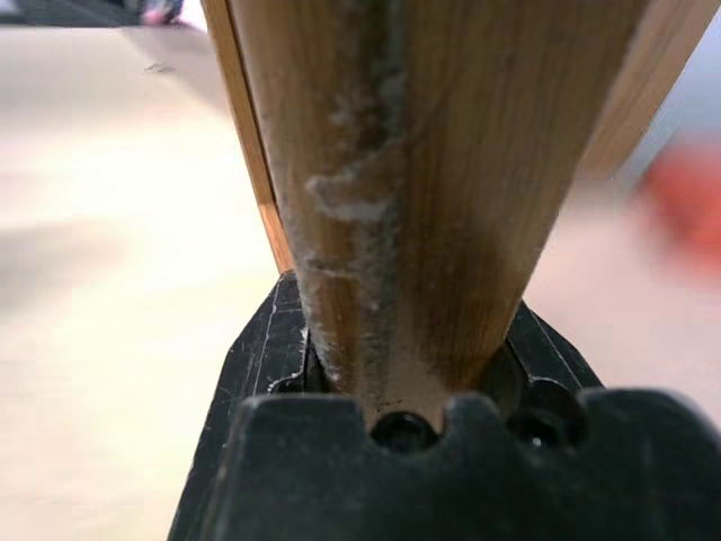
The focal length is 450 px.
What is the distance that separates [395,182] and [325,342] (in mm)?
26

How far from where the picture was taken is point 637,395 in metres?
0.064

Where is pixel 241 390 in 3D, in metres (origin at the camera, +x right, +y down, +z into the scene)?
(-0.016, 0.017, 0.064)

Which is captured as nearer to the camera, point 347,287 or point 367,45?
point 367,45

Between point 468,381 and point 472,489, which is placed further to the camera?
point 468,381

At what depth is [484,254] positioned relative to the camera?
0.067 metres

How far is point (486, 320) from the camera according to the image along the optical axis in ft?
0.221

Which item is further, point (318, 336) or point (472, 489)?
point (318, 336)

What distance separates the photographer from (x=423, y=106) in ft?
0.172

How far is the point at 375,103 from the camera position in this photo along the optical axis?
5.2cm

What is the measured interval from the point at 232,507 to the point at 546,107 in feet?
0.192

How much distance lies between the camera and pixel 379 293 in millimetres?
70

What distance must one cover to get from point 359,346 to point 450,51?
0.042 m

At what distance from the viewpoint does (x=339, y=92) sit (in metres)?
0.052

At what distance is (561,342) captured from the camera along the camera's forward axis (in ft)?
0.331

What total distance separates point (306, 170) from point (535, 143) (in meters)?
0.030

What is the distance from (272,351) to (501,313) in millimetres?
36

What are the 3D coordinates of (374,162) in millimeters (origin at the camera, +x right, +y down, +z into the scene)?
(3, -14, 57)

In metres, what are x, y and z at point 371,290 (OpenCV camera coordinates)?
(0.003, 0.003, 0.070)

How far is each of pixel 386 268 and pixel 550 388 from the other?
2.9 centimetres

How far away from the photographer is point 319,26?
4.9 centimetres
